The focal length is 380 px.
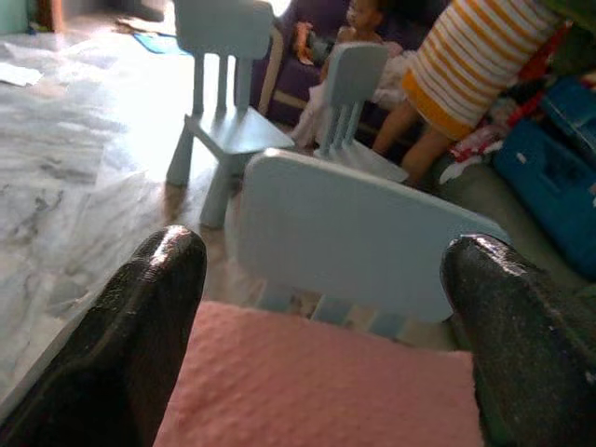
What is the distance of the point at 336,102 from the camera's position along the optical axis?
46.77 inches

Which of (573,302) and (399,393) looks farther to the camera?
(399,393)

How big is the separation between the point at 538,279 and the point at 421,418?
456 millimetres

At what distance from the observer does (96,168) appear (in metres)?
1.325

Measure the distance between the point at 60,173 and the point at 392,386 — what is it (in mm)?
1251

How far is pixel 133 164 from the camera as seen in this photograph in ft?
4.621

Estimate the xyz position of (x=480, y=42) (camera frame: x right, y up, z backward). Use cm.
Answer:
(56.2, 57.0, -119.8)

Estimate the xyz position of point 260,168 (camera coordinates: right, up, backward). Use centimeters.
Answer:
(-5.2, 6.6, -46.4)

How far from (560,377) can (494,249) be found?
1.24 inches

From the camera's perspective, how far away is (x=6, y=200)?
1097mm

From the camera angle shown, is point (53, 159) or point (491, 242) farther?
point (53, 159)

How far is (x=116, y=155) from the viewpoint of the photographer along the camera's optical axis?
1.411m

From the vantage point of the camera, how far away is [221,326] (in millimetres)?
487

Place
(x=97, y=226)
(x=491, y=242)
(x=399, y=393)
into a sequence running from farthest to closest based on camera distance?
(x=97, y=226) → (x=399, y=393) → (x=491, y=242)

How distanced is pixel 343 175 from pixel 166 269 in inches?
15.75

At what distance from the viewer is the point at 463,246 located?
0.096 m

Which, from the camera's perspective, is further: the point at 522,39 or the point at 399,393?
the point at 522,39

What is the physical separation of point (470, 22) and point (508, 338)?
1.389 metres

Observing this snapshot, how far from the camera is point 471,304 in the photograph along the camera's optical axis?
89 millimetres

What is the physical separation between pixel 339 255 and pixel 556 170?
2.688 feet

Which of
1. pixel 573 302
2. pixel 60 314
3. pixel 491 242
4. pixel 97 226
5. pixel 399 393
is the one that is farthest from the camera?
pixel 97 226

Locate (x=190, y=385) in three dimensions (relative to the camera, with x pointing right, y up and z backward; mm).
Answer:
(-125, -181, -422)

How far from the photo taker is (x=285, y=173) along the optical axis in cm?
46.4
